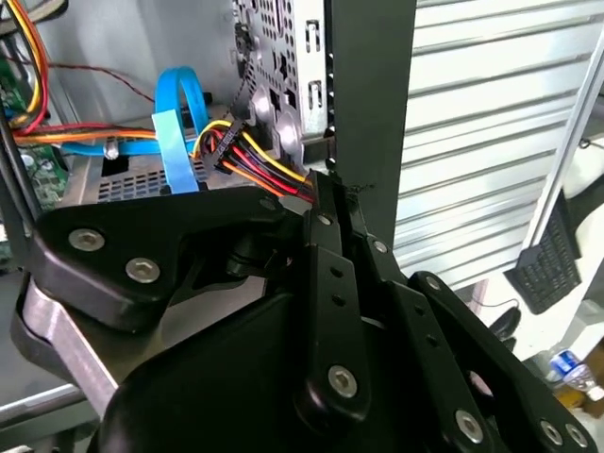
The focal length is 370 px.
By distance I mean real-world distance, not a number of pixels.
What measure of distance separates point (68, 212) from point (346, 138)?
11.7cm

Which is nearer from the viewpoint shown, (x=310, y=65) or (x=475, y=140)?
(x=310, y=65)

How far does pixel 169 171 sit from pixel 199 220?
33 millimetres

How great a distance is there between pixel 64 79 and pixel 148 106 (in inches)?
2.23

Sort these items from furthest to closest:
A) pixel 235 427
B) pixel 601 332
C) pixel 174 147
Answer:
1. pixel 601 332
2. pixel 174 147
3. pixel 235 427

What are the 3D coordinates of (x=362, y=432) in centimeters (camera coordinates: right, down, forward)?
(1.1, 3.6, 6.4)

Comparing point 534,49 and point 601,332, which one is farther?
point 601,332

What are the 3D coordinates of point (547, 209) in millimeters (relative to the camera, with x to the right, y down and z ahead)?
(373, -22, 558)

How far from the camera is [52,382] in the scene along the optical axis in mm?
195

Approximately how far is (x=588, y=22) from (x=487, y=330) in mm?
448

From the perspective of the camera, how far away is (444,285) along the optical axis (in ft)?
0.39

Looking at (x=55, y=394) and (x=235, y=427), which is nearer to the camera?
(x=235, y=427)

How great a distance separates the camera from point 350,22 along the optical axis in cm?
13.7

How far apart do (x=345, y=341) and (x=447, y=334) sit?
0.154ft

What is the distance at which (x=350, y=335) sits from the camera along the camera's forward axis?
75 millimetres

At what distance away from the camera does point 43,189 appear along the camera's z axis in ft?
0.91

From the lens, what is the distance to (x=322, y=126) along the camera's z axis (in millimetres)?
161

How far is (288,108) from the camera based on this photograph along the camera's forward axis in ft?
0.66

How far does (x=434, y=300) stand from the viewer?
109 millimetres

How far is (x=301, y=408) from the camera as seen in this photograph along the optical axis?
62mm

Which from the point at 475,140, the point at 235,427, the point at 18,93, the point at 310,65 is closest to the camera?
the point at 235,427

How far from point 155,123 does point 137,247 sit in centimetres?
6.0

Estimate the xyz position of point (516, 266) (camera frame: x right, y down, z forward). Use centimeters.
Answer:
(35.8, 7.0, 61.4)
